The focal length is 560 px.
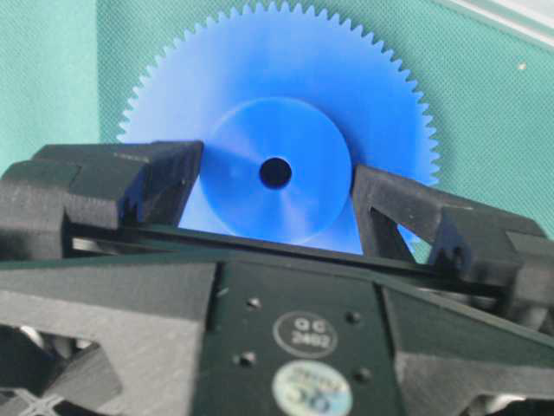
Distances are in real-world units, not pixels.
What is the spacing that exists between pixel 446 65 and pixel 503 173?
0.047m

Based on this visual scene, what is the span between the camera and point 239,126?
0.648 feet

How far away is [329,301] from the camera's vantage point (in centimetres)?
9.1

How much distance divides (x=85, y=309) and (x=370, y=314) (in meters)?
0.045

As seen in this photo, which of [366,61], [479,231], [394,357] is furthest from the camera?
[366,61]

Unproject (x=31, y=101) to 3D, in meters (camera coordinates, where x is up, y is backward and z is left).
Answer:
(0.046, -0.225, 0.097)

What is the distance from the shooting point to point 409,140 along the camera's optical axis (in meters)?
0.201

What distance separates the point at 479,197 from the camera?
21.8 cm

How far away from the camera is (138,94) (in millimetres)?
204

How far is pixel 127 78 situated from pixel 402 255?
0.127 meters

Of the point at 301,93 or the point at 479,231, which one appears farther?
the point at 301,93

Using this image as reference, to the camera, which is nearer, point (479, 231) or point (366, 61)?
point (479, 231)

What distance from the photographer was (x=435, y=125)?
213mm

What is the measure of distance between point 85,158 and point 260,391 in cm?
8.3

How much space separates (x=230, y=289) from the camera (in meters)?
0.091

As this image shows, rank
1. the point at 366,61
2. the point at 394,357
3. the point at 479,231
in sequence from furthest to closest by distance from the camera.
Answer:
the point at 366,61 > the point at 479,231 > the point at 394,357

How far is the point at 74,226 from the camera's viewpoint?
0.395 ft

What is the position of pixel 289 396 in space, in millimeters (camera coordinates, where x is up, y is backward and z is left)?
(-23, -73, -2)

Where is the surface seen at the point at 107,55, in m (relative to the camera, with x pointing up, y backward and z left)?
(0.062, -0.218, 0.064)

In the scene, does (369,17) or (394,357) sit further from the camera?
(369,17)

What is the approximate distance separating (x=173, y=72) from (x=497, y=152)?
12.4cm

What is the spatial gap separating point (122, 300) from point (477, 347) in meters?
0.056

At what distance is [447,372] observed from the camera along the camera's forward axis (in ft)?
0.277
